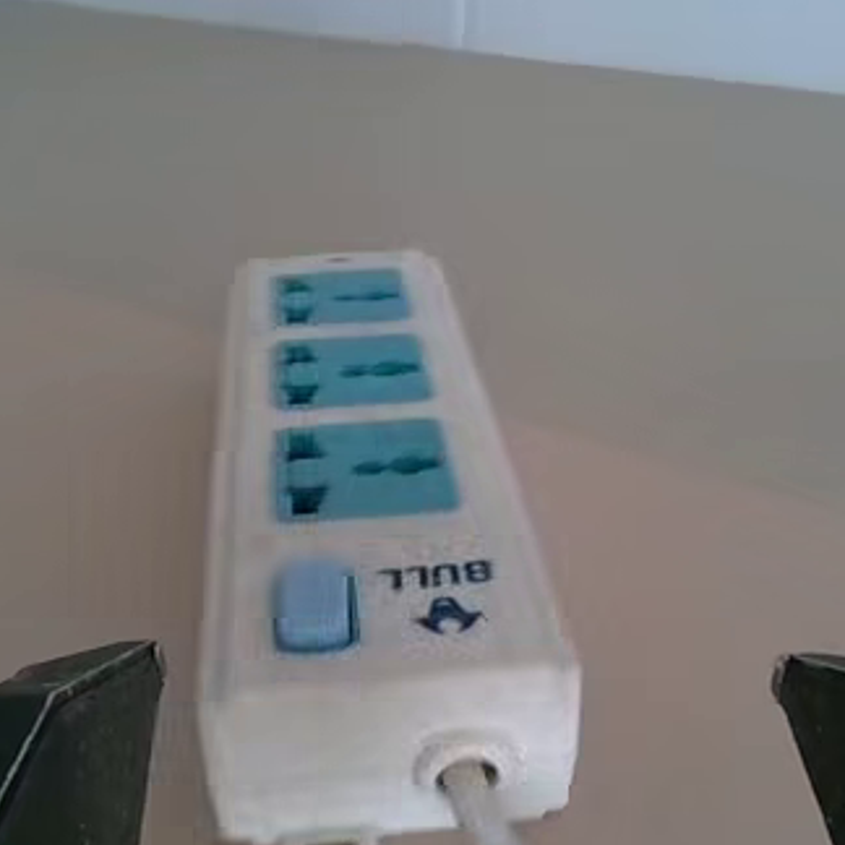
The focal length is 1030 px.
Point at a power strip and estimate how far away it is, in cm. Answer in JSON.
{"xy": [387, 648], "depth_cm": 16.0}
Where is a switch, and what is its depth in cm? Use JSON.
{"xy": [311, 588], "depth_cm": 16.7}
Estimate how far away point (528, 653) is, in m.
0.159
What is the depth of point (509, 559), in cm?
17.6
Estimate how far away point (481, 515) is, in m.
0.187
